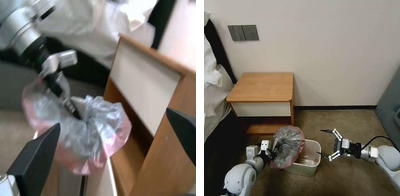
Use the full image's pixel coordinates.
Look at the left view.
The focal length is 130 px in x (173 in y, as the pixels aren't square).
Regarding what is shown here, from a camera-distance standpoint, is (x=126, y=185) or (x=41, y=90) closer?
(x=41, y=90)

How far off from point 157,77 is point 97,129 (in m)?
0.235

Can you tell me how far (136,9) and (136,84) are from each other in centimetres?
42.5

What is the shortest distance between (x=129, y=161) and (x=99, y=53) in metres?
0.426

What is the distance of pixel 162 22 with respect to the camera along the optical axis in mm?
768

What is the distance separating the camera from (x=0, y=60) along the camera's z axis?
0.622m

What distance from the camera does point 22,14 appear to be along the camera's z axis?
29.9 cm

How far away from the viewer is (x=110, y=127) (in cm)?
26.4

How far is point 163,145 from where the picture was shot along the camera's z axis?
0.380 metres

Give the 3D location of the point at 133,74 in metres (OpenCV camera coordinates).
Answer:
(0.135, -0.066, 0.488)

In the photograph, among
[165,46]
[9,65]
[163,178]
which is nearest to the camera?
[163,178]

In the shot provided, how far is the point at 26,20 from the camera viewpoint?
302mm

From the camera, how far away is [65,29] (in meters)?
0.578

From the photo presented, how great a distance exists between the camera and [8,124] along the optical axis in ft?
2.100

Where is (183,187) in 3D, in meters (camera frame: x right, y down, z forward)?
(0.357, 0.282, 0.530)

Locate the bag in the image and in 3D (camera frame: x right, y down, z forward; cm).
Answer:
(96,128), at (-0.3, 4.5, 26.1)

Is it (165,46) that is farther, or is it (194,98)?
(165,46)

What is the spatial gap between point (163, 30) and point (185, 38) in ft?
0.508
